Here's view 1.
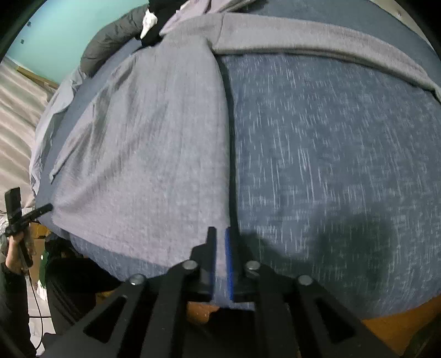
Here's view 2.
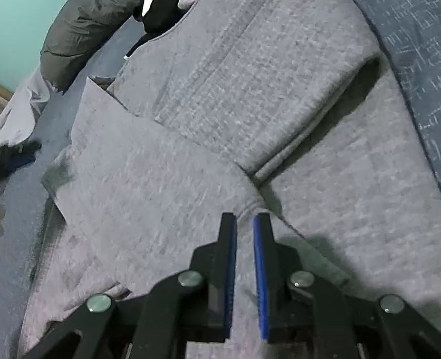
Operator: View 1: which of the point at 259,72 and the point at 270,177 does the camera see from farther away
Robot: Looks like the point at 259,72.
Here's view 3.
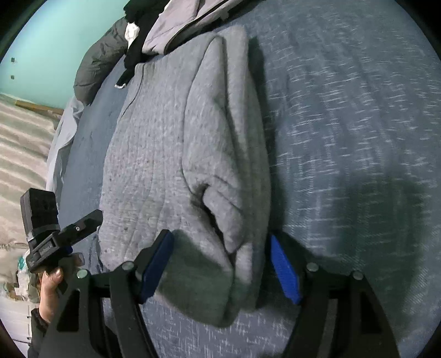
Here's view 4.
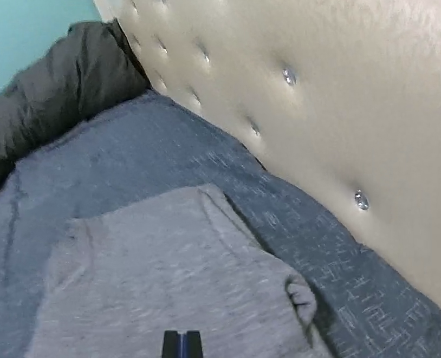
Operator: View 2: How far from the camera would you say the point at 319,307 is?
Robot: Around 2.7 in.
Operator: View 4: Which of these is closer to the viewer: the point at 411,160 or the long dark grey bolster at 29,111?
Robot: The point at 411,160, by the look of it.
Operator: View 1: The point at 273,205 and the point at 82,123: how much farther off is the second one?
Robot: 11.3 in behind.
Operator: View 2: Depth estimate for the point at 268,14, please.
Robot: 9.3 in or so.
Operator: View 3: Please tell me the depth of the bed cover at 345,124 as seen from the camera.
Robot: Depth: 3.4 in.
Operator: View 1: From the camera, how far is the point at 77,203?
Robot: 12.1 in, roughly.
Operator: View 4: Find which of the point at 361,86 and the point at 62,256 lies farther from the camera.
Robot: The point at 62,256 is further.
